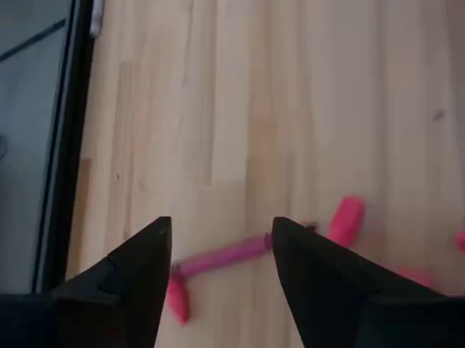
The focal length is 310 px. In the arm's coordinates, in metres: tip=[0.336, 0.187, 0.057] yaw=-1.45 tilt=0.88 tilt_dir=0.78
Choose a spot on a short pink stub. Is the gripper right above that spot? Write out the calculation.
Short pink stub: pixel (345, 219)
Going straight down, the gripper lands at: (290, 243)
Offset right in the image ≈ 0.027 m
Offset up in the image ≈ 0.009 m
Image right, in the arm's axes = (cos(yaw), sin(yaw)) = (cos(-1.45), sin(-1.45)) = (0.121, -0.993)
Image up, in the arm's axes = (-sin(yaw), cos(yaw)) = (0.993, 0.121)
Move = offset right * image right + offset up * image up = 0.027 * (0.121, -0.993) + 0.009 * (0.993, 0.121) = (0.012, -0.026) m
New position = tip + move = (0.336, 0.187) + (0.012, -0.026) = (0.348, 0.161) m
Length of the move = sqrt(0.012^2 + (-0.026)^2) = 0.029 m
Lined up (within 0.02 m)? 0.029 >= 0.02, so no
